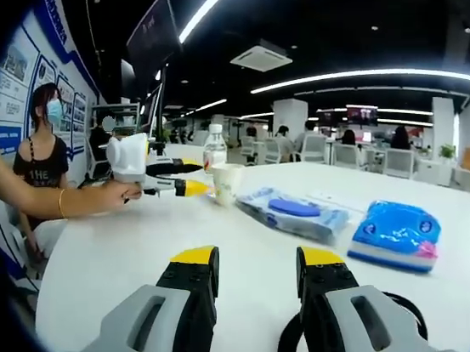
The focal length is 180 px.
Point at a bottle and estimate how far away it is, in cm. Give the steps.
Position in the image: (214, 145)
Edges: (204, 147), (226, 147)
Apparent size = 226 - 204 = 22 px
Actual size ≈ 5.6 cm
Depth = focal length * actual size / apparent size = 180 * 5.6 / 22 = 45.8 cm
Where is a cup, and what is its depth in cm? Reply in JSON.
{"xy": [227, 173], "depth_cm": 39.6}
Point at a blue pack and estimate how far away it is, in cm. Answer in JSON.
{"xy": [397, 235], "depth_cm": 16.3}
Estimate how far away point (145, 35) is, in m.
0.63
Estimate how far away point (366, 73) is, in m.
2.95
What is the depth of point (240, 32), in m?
2.47
